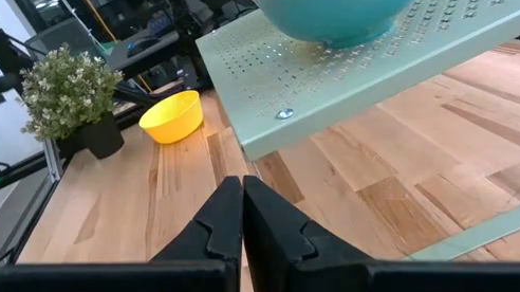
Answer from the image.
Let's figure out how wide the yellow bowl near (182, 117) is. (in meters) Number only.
0.103

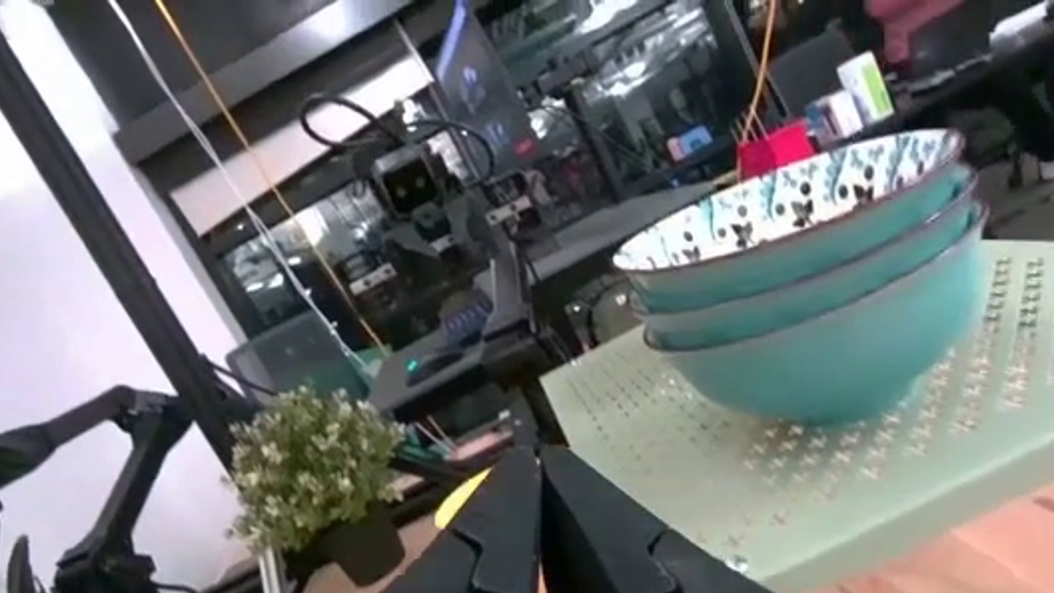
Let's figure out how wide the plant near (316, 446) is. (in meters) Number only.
0.163

